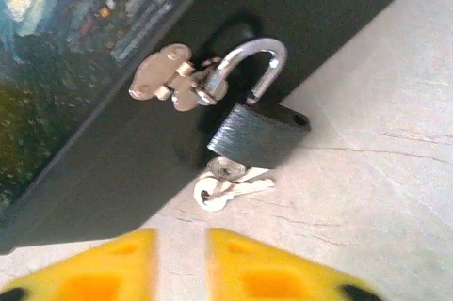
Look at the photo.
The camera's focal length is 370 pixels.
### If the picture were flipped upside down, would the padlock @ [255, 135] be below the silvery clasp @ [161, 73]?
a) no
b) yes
a

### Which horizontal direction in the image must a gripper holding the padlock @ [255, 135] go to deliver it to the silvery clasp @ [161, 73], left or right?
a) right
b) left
b

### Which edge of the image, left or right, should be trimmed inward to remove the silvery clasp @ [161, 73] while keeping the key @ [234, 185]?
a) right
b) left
b

